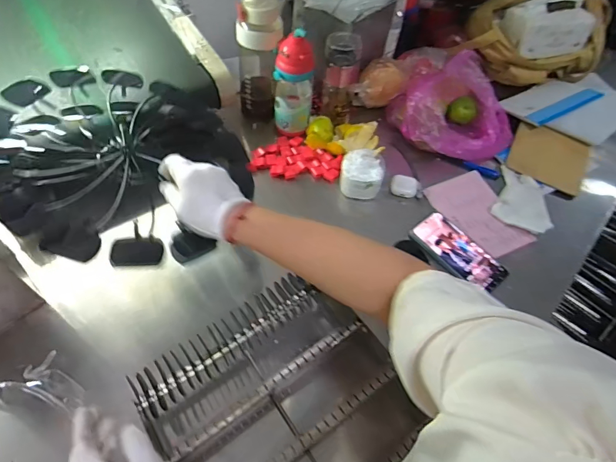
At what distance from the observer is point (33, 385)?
528 millimetres

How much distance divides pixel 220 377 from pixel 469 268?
1.446ft

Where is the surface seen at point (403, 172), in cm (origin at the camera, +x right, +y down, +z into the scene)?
(19.5, -12.1, 83.8)

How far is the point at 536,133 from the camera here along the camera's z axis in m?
0.87

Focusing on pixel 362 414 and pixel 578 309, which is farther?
pixel 578 309

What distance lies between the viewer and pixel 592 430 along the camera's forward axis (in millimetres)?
208

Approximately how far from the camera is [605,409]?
207 mm

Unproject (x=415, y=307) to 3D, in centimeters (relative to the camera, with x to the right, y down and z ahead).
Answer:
(10.0, 7.2, 38.6)

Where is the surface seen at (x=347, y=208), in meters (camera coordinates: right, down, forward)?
(0.075, -0.043, 0.793)

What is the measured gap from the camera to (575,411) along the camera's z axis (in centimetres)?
21.3

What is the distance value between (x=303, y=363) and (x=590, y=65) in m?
0.91

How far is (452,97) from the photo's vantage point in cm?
92.9

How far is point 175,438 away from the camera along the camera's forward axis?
0.59 m

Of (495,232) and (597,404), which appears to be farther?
(495,232)

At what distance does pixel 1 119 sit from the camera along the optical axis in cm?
47.3

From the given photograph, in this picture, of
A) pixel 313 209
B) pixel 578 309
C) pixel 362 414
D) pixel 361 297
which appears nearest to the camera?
pixel 361 297

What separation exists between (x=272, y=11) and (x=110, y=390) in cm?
67.1

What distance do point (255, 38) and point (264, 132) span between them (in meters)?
0.21

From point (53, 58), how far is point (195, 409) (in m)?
0.66

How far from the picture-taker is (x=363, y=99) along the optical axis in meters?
0.90

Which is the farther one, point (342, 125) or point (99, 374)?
point (342, 125)

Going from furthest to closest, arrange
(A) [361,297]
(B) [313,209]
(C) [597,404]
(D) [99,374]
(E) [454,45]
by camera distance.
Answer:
(E) [454,45]
(B) [313,209]
(D) [99,374]
(A) [361,297]
(C) [597,404]

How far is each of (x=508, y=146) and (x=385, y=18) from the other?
0.37 meters
